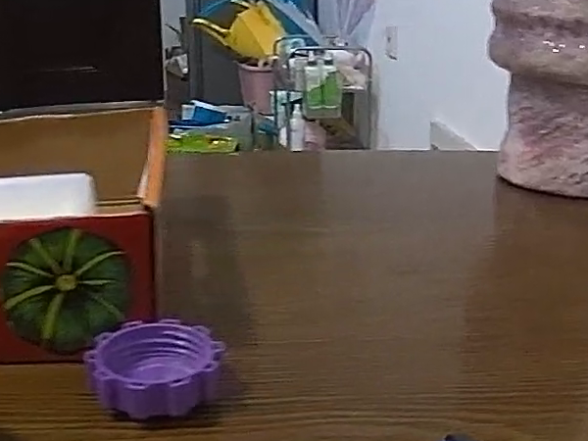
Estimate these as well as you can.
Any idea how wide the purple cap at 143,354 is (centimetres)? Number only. 5.1
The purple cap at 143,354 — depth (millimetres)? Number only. 307
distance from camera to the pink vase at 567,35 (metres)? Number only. 0.472
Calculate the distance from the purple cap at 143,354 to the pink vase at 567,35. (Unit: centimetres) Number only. 39.8
